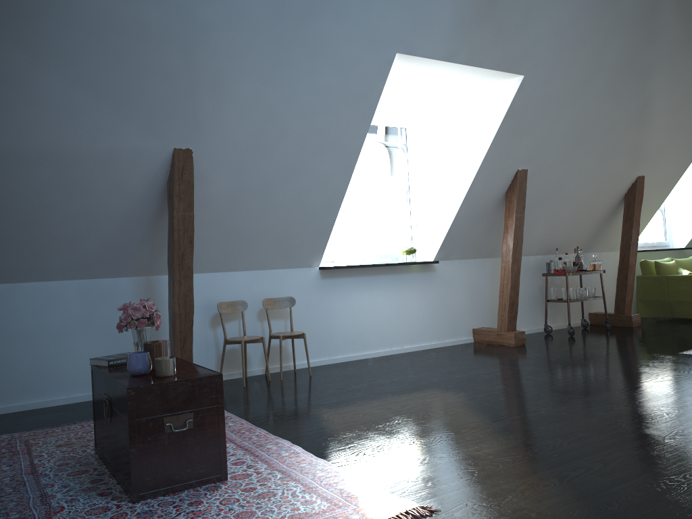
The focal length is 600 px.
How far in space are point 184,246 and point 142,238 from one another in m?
0.47

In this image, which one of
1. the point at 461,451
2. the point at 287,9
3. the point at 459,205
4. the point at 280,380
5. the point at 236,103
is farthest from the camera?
the point at 459,205

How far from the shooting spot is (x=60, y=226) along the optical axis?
433cm

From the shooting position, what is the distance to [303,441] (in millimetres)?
3296

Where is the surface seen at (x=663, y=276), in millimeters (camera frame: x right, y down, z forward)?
(4195, 219, 7924)

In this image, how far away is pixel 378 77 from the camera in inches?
186

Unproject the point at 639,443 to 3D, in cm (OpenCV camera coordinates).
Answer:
(145, 91, 297)

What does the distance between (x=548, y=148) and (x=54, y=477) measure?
17.5ft

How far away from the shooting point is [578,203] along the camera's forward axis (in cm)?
715

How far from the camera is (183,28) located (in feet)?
12.6

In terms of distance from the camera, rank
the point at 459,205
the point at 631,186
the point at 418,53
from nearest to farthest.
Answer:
the point at 418,53
the point at 459,205
the point at 631,186

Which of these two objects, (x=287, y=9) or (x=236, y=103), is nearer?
(x=287, y=9)

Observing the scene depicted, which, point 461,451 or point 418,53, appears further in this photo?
point 418,53

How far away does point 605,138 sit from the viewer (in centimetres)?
658

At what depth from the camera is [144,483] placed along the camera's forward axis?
255 cm

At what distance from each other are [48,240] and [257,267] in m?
1.76

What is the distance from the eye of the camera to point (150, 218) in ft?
15.2

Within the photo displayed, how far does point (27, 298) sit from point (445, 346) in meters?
4.14

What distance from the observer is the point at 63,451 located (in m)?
3.33

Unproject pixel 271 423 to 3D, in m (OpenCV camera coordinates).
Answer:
(-0.46, 1.02, 3.72)

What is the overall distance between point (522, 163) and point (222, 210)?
319 cm

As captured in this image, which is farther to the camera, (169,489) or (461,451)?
(461,451)

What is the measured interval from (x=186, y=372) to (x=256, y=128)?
2.29 meters
